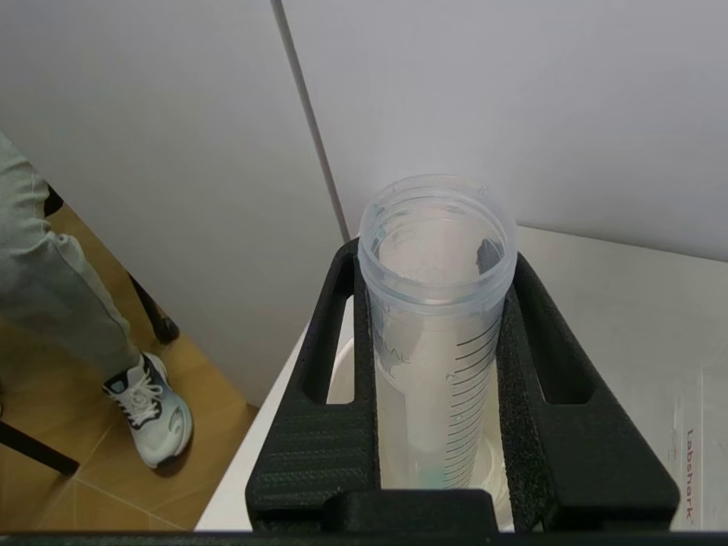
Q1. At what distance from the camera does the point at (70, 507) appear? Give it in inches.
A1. 41.6 inches.

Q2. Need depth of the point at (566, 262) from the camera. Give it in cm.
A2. 30.7 centimeters.

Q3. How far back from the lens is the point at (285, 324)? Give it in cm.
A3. 68.5 centimeters.

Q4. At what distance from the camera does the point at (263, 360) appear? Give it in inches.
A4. 33.7 inches.

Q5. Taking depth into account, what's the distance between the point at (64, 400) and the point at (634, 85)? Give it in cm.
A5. 137.8 centimeters.

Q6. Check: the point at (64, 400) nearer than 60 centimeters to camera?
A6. Nope.

